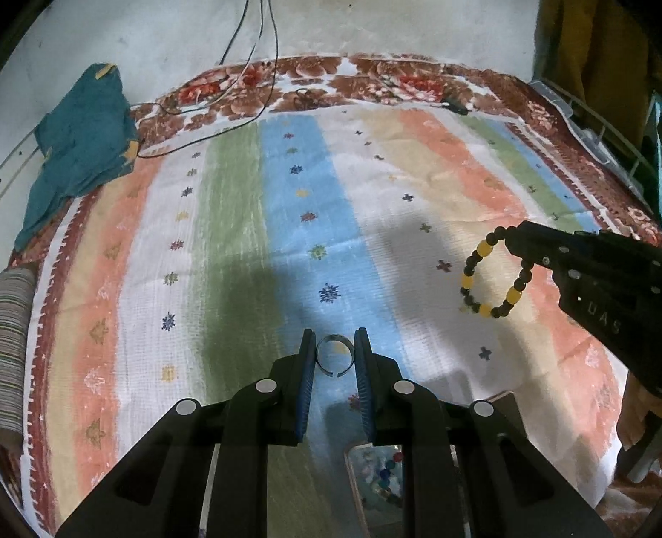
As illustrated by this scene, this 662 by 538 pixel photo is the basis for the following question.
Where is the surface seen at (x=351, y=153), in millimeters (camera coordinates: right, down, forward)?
(36, -202, 428)

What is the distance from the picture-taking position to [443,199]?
14.21 inches

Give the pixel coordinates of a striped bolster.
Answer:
(8, 325)

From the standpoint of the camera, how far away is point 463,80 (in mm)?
651

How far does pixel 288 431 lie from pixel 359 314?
0.207 meters

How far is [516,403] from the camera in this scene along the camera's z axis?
149 millimetres

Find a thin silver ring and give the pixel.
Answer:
[335, 358]

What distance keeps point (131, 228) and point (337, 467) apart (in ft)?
1.451

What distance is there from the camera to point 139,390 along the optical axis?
20.4 cm

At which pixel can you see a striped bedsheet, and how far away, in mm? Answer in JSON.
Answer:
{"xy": [245, 249], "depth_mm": 314}

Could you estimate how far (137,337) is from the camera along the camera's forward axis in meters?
0.239

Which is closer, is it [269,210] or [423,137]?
[269,210]

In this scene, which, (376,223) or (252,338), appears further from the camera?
(376,223)

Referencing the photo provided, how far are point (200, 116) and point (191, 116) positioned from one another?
0.106 feet

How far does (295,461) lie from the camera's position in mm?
180

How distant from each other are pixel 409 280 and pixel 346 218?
0.384 ft

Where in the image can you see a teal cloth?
[81,138]

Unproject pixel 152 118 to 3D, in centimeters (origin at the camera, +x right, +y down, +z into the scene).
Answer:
(-52.5, -44.5, 54.2)

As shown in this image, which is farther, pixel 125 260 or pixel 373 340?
pixel 125 260

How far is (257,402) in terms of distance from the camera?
0.225ft

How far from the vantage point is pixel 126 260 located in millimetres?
300

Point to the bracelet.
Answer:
(494, 274)
